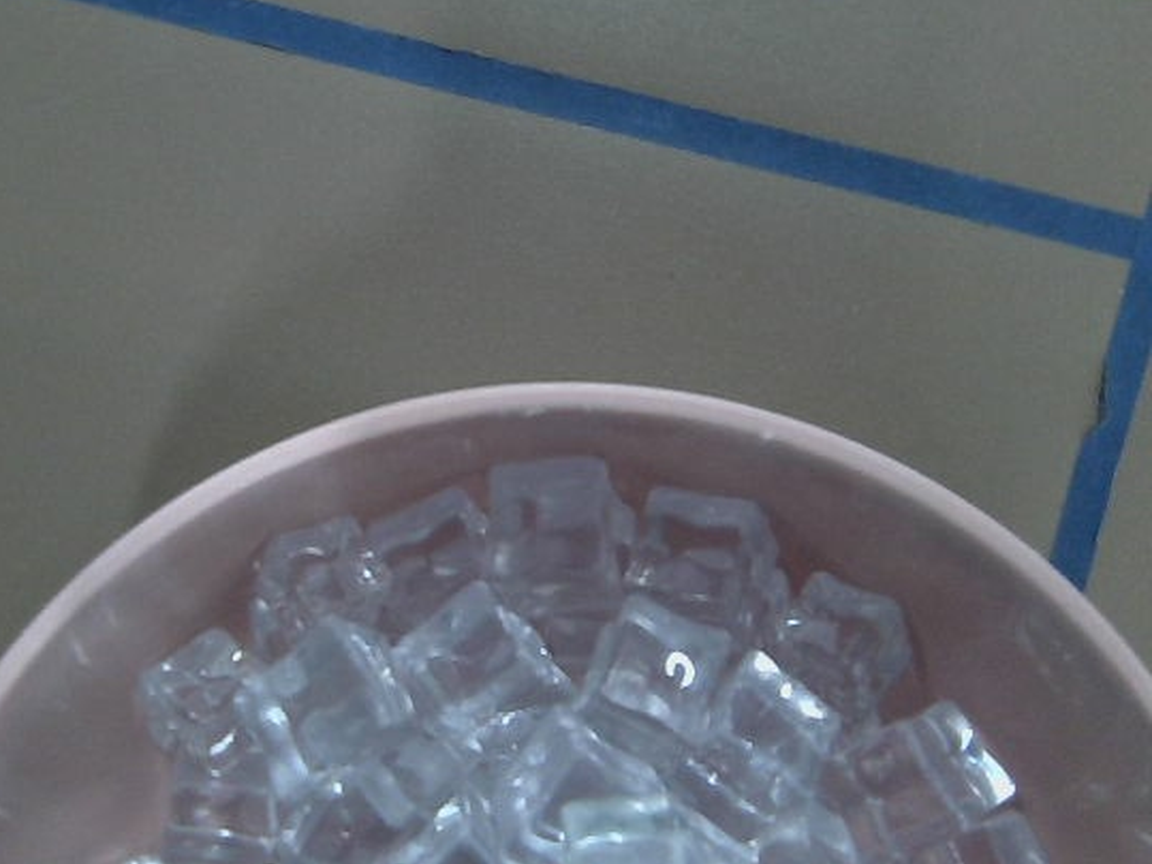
### Determine the physical width of the ice at pixel (841, 636).
2.4 cm

### Estimate the distance from the camera to the pink bowl.
16.5 cm

